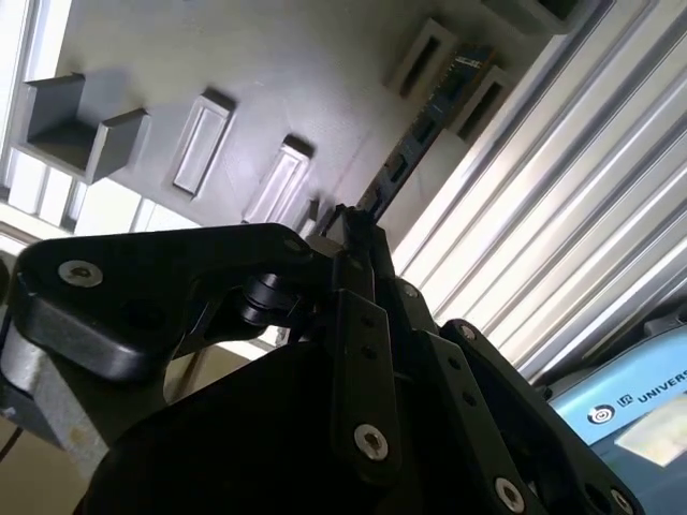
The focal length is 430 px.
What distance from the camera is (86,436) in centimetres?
6.2

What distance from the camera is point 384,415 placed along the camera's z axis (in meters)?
0.07

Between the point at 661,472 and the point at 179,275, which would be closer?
the point at 179,275

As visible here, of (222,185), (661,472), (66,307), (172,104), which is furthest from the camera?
(661,472)

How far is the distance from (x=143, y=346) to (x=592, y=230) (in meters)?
0.27

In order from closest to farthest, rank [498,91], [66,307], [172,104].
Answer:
[66,307] < [498,91] < [172,104]

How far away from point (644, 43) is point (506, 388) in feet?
0.69

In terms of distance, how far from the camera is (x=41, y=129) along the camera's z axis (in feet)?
0.67

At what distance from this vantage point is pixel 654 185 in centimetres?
24.5

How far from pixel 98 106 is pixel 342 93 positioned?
0.428 ft

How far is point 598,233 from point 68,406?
0.28 meters

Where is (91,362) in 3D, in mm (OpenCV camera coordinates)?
(-39, 17, 66)

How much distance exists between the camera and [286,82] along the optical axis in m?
0.22

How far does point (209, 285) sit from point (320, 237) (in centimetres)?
5.2

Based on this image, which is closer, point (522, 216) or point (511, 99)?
point (511, 99)

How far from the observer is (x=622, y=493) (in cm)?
7.9

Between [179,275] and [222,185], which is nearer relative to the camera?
[179,275]

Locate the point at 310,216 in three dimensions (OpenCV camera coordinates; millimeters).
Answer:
(-18, -24, 248)

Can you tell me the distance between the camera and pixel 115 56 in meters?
0.21

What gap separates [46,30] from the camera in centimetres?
21.3

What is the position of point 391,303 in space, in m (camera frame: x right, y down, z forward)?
(0.014, 0.013, 0.118)

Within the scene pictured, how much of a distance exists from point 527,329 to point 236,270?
26.1 centimetres

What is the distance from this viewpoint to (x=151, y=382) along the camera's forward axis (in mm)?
70
